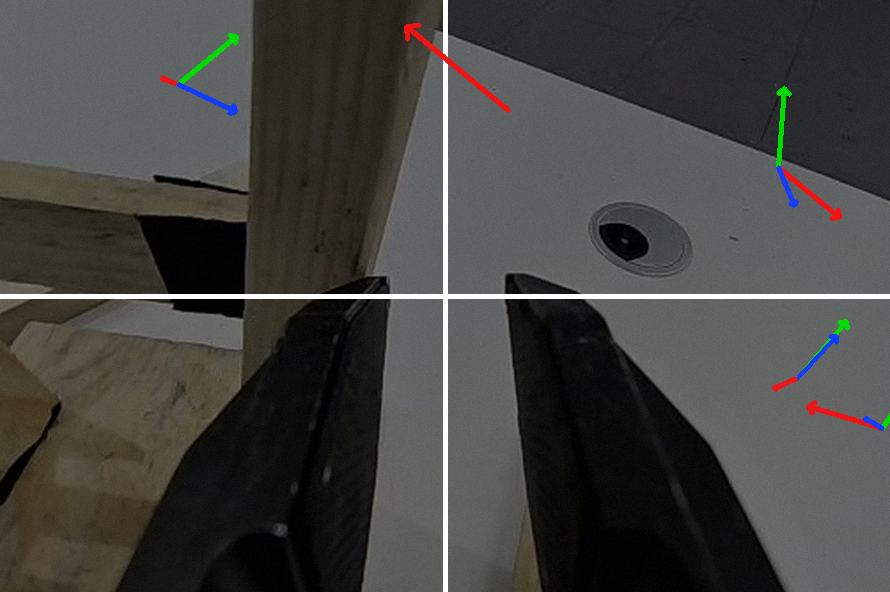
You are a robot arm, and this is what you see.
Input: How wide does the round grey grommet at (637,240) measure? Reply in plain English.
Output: Around 5.9cm, I'd say.
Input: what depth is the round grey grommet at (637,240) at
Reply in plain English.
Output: About 31.0cm from the camera.
